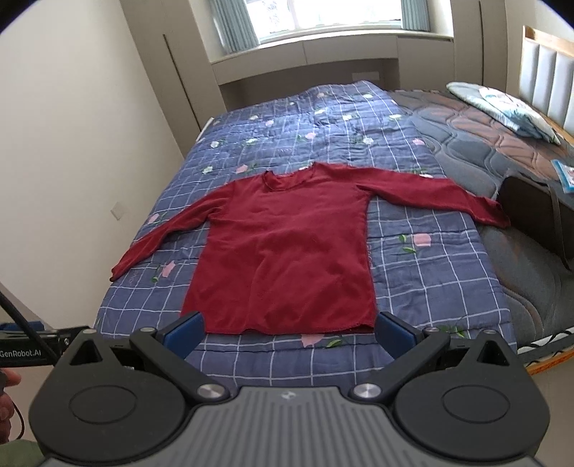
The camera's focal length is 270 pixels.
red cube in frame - no
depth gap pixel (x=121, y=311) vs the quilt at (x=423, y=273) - 11 centimetres
